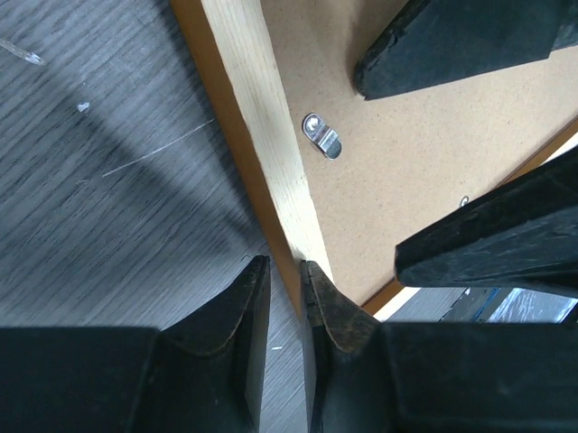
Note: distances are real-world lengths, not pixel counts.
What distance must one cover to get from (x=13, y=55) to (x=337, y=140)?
0.100 m

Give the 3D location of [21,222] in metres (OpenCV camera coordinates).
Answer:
(-0.070, 0.002, 0.102)

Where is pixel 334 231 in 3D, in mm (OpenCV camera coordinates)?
(20, 7, 170)

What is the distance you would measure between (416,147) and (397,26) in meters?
0.068

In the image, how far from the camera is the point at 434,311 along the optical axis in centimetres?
31.9

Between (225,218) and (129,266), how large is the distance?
0.036 metres

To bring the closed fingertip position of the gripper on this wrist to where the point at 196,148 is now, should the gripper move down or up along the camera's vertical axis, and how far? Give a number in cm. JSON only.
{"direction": "up", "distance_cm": 4.0}

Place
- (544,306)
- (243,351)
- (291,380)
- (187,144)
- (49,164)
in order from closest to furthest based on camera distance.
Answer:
(243,351) → (49,164) → (187,144) → (291,380) → (544,306)

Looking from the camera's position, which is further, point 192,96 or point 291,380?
point 291,380

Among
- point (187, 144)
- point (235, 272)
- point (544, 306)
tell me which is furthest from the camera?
point (544, 306)

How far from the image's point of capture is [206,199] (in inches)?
5.26

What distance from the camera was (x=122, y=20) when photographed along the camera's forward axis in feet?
0.311

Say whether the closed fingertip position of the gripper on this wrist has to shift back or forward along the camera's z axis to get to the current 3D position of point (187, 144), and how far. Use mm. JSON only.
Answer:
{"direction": "back", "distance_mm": 29}

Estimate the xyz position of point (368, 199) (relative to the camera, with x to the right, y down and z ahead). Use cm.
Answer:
(3.5, -0.7, 17.4)

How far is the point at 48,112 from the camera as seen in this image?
9.4cm

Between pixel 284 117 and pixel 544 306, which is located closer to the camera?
pixel 284 117

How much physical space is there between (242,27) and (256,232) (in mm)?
80

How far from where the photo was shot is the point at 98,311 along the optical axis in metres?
0.128

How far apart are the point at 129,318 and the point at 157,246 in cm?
2.9

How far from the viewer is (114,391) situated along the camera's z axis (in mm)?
30

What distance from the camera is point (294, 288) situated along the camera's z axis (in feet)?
0.549

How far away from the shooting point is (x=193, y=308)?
6.05 inches

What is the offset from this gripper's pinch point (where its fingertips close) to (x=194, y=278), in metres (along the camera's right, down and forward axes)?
(-0.033, 0.004, -0.003)

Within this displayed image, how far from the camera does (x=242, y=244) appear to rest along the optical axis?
0.505 ft

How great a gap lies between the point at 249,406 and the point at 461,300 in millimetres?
314

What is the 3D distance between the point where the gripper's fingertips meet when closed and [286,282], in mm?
29

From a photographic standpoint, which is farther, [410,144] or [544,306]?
[544,306]
